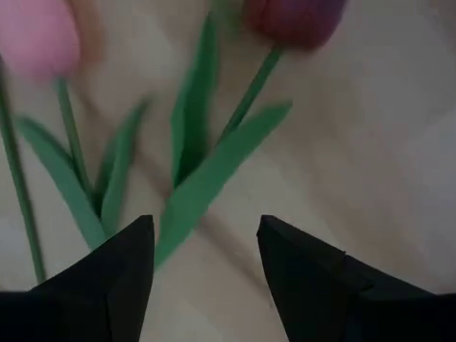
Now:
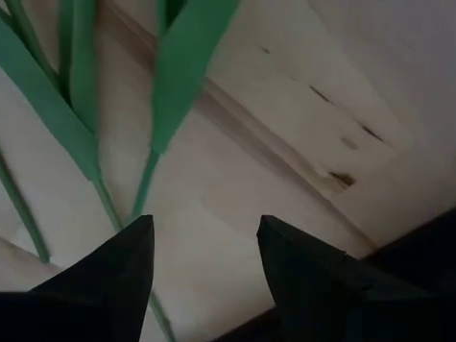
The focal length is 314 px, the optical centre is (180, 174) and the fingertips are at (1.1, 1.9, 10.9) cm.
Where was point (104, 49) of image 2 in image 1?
[133, 179]
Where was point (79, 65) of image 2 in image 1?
[112, 193]
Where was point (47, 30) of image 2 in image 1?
[93, 158]
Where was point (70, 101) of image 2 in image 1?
[100, 214]
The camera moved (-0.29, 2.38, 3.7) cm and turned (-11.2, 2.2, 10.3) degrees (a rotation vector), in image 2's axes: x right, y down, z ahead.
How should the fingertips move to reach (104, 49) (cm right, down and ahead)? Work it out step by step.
Match in image 1: (133, 179)
Lens distortion: small
Without the rotation = (133, 179) rotated by (11.2, -2.2, -10.3) degrees = (116, 127)
Shift in y = 127 - 49 = 78 px
Pixels from centre = 127 - 174 = -47 px
Depth = (focal length · move down - pixels from centre · move ahead) / shift = (314 · 2.38 - (-47) · 3.7) / 78 = (747.32 - (-173.9)) / 78 = 921.22 / 78 = 11.8 cm
Right of the camera = (x - centre x) · depth / focal length = (104 - 180) · 11.8 / 314 = -2.9 cm
Down from the camera = (y - centre y) · depth / focal length = (49 - 174) · 11.8 / 314 = -4.7 cm
Offset = (right, down, depth) - fingertips = (-2.9, -4.7, 11.8) - (1.1, 1.9, 10.9) = (-4.0, -6.6, 0.9) cm
Between the fingers? no
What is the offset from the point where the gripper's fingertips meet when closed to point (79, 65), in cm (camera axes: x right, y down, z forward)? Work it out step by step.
Match in image 1: (112, 193)
Lens distortion: small
Without the rotation = (112, 193) rotated by (11.2, -2.2, -10.3) degrees = (98, 145)
Shift in y = 145 - 65 = 80 px
Pixels from centre = 145 - 174 = -29 px
Depth = (focal length · move down - pixels from centre · move ahead) / shift = (314 · 2.38 - (-29) · 3.7) / 80 = (747.32 - (-107.3)) / 80 = 854.62 / 80 = 10.7 cm
Right of the camera = (x - centre x) · depth / focal length = (79 - 180) · 10.7 / 314 = -3.4 cm
Down from the camera = (y - centre y) · depth / focal length = (65 - 174) · 10.7 / 314 = -3.7 cm
Offset = (right, down, depth) - fingertips = (-3.4, -3.7, 10.7) - (1.1, 1.9, 10.9) = (-4.5, -5.6, -0.2) cm
Between the fingers? no
